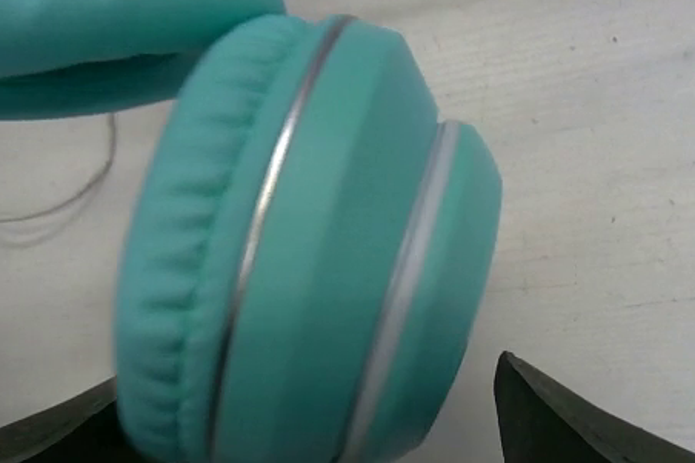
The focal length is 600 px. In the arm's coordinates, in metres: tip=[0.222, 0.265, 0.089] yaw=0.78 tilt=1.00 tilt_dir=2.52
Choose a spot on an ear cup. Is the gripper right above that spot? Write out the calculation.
Ear cup: pixel (311, 236)
Going straight down, the gripper lands at: (338, 372)
Error right in the picture ≈ 0.018 m, after correcting for the viewing angle (in raw pixels, the point is left of the landing spot)
Error up in the picture ≈ 0.019 m
Picture right, in the arm's axes = (cos(yaw), sin(yaw)) = (cos(0.78), sin(0.78)) = (0.711, 0.703)
Picture up, in the arm's axes = (-sin(yaw), cos(yaw)) = (-0.703, 0.711)
Move = error right · picture right + error up · picture up = 0.018 · (0.711, 0.703) + 0.019 · (-0.703, 0.711) = (-0.001, 0.026) m
New position = tip + move = (0.222, 0.265) + (-0.001, 0.026) = (0.221, 0.291) m
Distance to move = √((-0.001)² + 0.026²) = 0.026 m
Lined up (within 0.02 m)? 0.026 ≥ 0.02, so no
